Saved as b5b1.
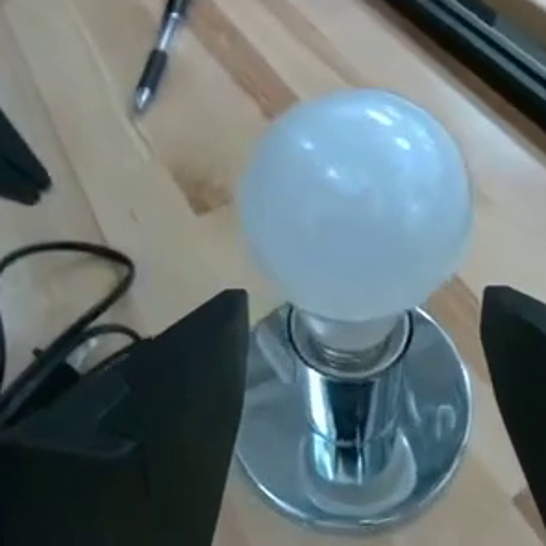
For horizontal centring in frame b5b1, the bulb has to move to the left.
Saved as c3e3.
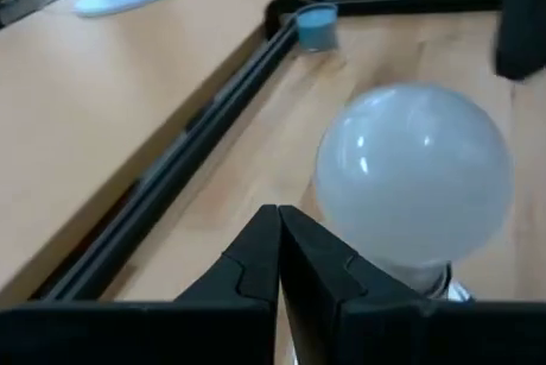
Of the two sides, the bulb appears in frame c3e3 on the right.
